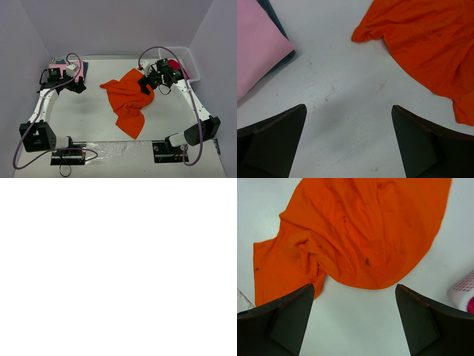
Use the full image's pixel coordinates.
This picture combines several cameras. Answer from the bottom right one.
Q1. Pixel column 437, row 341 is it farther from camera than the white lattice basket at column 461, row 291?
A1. No.

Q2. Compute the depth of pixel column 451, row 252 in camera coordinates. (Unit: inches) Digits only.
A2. 14.8

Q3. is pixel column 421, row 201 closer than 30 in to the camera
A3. Yes.

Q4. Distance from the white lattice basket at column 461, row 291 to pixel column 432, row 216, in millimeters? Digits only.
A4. 189

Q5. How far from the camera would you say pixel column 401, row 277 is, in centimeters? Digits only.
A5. 36.4

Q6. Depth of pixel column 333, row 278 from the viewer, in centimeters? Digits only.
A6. 33.4

